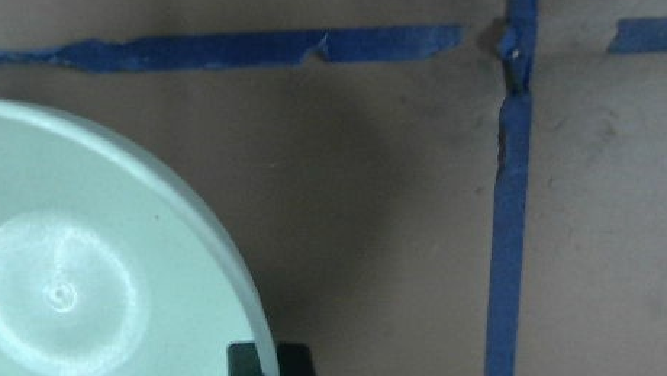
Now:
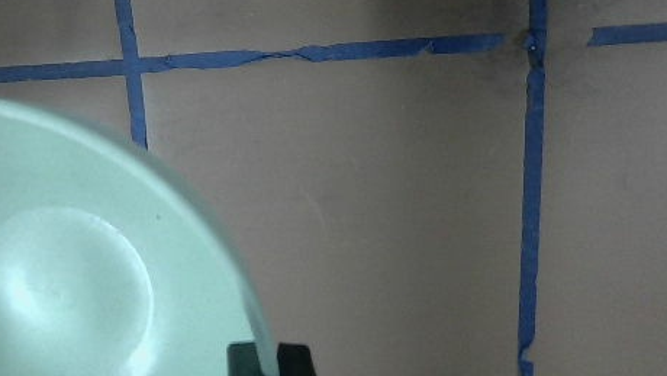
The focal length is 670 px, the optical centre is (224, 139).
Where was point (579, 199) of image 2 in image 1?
[583, 334]
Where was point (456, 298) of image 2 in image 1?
out of view
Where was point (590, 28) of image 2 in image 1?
[615, 20]
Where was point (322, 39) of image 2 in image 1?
[111, 27]
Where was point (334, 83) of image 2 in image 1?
[137, 116]
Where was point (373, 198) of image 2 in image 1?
hidden
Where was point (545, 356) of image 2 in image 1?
out of view
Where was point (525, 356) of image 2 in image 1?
out of view
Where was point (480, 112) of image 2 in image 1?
[416, 176]
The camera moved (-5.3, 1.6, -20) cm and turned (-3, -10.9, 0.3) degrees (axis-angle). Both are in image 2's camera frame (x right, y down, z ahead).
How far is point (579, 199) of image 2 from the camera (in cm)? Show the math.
Match in image 1: (583, 334)
Lens distortion: small
Without the rotation = (583, 334) rotated by (3, 10.9, -0.3) degrees = (762, 317)
Disparity in x = 762 − 579 = 183 px
Pixels from centre = 762 − 224 = 538 px
Depth = (focal length × move right − pixels from centre × move ahead) / disparity = (670 × (-5.3) − 538 × (-20)) / 183 = (-3551 − (-10760)) / 183 = 7209 / 183 = 39.4 cm
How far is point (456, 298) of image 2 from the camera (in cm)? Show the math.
Match in image 1: out of view, so can't triangulate
Estimated depth ≈ 42.1 cm
